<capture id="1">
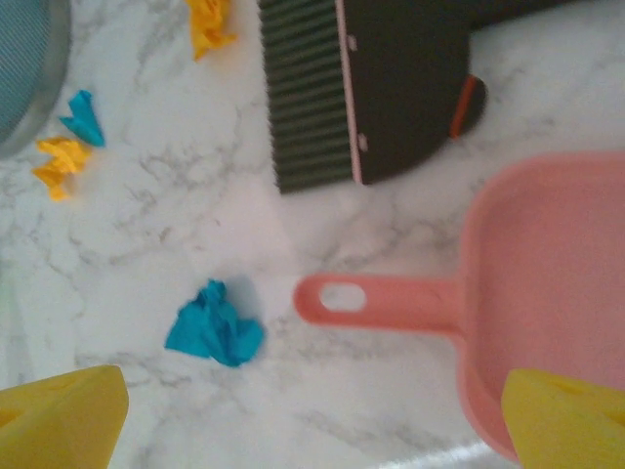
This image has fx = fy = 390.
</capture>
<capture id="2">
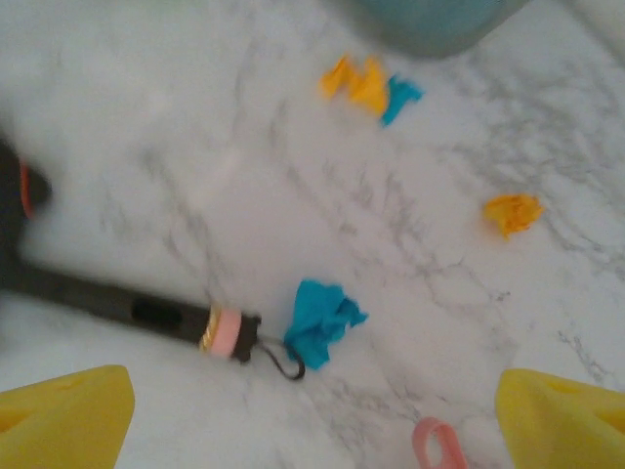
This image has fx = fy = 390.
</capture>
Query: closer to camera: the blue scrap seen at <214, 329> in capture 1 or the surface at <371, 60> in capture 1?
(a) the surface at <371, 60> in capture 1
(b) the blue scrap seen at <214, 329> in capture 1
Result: (a)
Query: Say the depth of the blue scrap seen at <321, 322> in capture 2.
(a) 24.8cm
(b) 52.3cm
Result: (a)
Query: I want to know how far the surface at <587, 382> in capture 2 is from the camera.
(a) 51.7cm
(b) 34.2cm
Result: (b)
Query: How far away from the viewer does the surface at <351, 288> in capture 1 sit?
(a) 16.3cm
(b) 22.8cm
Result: (b)
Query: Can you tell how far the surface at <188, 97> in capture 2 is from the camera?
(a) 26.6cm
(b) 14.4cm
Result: (a)
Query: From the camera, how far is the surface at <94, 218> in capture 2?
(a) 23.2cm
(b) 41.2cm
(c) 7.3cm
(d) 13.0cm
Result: (a)
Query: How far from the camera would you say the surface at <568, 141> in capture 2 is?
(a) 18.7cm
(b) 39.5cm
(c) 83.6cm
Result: (b)
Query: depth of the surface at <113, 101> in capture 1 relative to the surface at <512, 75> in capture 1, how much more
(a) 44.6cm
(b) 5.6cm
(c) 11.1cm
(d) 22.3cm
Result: (c)
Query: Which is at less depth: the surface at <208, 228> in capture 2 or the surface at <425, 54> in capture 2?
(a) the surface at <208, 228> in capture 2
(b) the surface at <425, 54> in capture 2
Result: (a)
